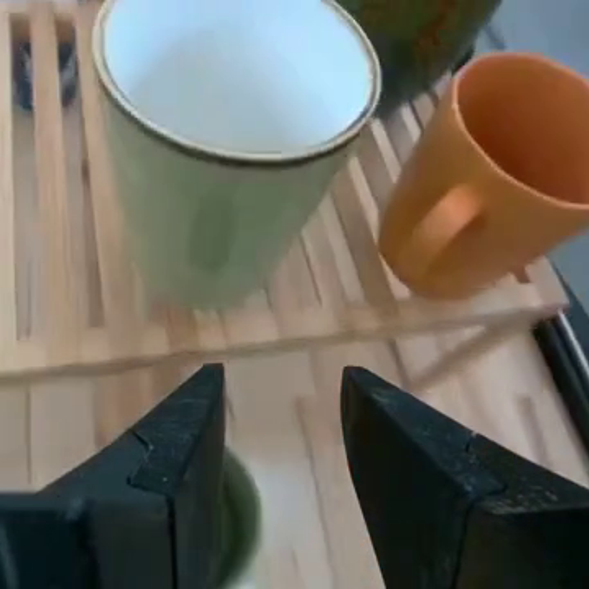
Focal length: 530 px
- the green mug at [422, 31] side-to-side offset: 91 millimetres to the right
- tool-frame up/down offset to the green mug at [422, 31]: 91 millimetres up
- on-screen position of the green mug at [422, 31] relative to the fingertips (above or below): above
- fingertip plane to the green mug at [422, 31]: 224 millimetres
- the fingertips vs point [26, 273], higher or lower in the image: lower
